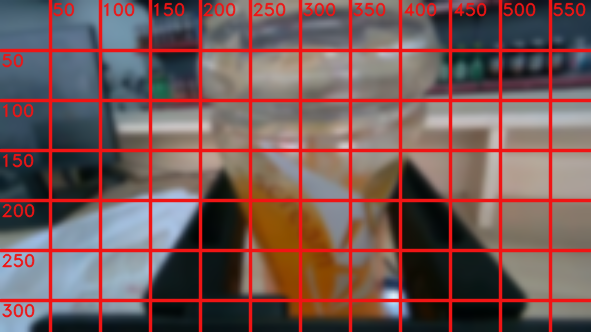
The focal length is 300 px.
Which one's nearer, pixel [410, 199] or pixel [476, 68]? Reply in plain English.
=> Pixel [410, 199] is nearer.
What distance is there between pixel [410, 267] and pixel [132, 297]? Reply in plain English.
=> It's about 42.9cm.
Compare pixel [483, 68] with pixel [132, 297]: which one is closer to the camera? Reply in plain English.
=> The nearer one is pixel [132, 297].
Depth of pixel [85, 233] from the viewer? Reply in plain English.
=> Estimated at 44.8cm.
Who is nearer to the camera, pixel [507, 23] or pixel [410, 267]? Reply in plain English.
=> It's pixel [410, 267].
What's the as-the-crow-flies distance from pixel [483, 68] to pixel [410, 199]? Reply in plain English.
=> Estimated: 188.9cm.
